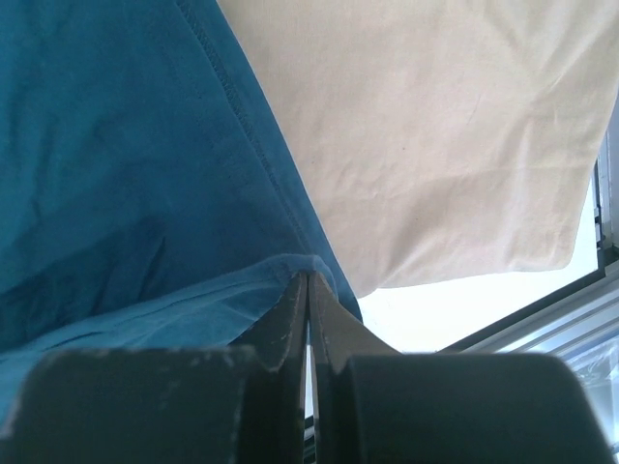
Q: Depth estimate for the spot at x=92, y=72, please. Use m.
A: 0.174 metres
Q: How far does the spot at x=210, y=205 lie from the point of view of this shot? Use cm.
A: 20.4 centimetres
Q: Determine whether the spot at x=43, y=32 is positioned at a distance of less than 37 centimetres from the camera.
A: yes
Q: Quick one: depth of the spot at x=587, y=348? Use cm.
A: 38.6 centimetres
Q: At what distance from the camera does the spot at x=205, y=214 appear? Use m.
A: 0.205 metres
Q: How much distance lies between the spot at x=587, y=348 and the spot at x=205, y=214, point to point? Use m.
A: 0.408 metres
